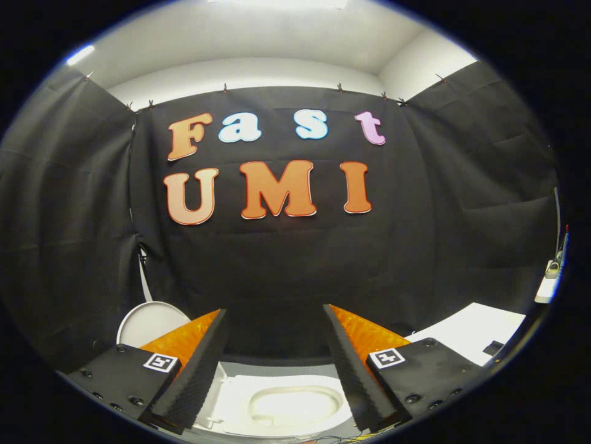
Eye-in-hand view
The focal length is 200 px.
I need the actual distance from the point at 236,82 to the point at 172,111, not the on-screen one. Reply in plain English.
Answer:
Close to 583 mm.
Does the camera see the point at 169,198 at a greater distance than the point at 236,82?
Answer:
Nope
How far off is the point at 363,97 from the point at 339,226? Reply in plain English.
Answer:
Approximately 1242 mm.
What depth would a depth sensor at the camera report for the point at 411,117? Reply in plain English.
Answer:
Close to 1245 mm.
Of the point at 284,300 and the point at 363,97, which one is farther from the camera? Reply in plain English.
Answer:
the point at 363,97
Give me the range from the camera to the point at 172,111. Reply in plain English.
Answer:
1073 mm.
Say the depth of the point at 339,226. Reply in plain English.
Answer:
Its depth is about 1112 mm.
